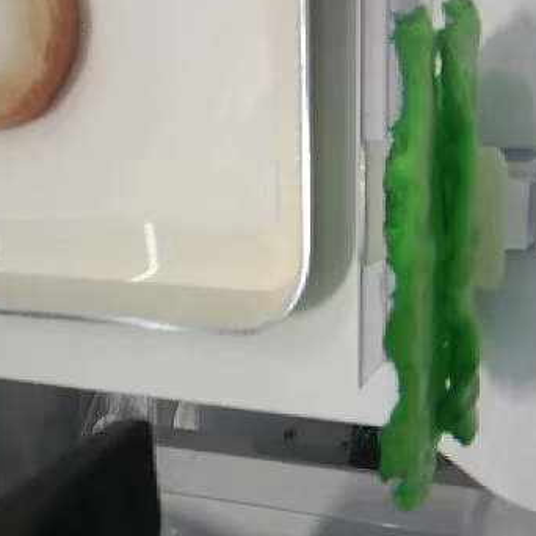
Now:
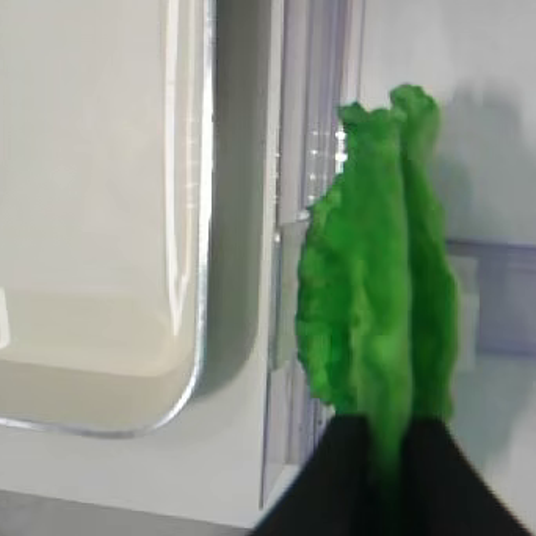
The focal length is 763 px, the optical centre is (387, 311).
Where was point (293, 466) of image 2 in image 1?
[390, 364]
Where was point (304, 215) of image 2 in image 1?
[389, 135]
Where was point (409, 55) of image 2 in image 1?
out of view
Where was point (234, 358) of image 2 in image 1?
[335, 271]
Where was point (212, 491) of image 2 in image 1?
[323, 389]
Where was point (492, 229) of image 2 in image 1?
out of view
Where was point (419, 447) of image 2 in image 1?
on the gripper
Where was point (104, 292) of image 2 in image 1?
[229, 220]
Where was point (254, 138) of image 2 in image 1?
[345, 77]
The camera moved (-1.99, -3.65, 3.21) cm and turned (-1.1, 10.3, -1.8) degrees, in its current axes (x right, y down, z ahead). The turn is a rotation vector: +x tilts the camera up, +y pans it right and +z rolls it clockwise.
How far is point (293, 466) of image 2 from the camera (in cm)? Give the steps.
In image 1: (390, 364)
Lens distortion: small
Corrected for the turn = (390, 364) rotated by (1.1, -10.3, 1.8) degrees = (250, 348)
Parallax in y = 348 − 466 = -118 px
Pixels from centre = 348 − 311 = 37 px
Depth = (focal length × move down − pixels from centre × move ahead) / parallax = (763 × (-3.65) − 37 × 3.21) / (-118) = (-2784.95 − 118.77) / (-118) = -2903.72 / (-118) = 24.6 cm
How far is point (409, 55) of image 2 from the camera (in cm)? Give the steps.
In image 1: out of view, so can't triangulate
Depth by eye ≈ 21.4 cm
